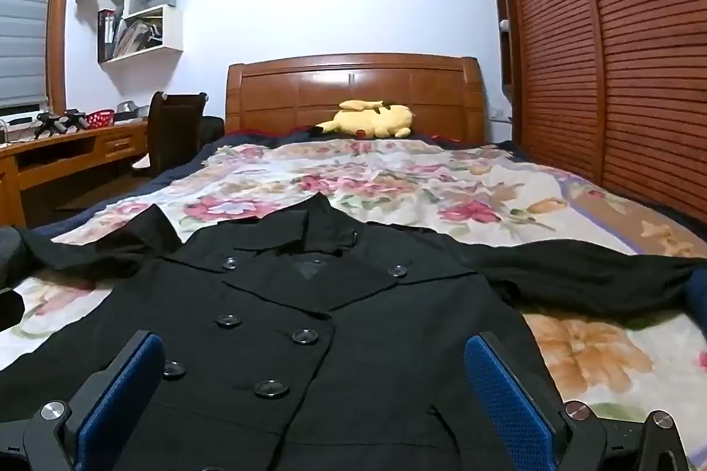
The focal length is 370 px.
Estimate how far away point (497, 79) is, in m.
1.757
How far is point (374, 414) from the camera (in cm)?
20.5
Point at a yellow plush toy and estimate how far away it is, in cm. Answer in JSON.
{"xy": [375, 120], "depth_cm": 168.1}
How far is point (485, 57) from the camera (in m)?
1.743
